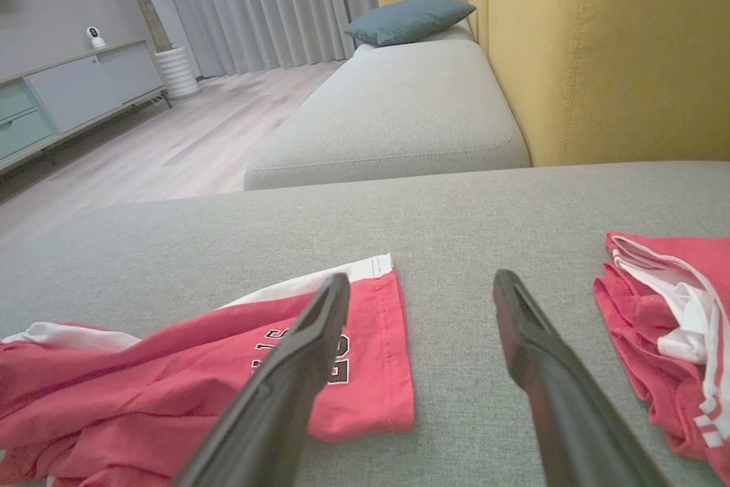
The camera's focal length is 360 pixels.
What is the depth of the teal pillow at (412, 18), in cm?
161.4
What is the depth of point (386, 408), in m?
0.205
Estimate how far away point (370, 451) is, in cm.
20.7
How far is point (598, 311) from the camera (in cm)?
25.7
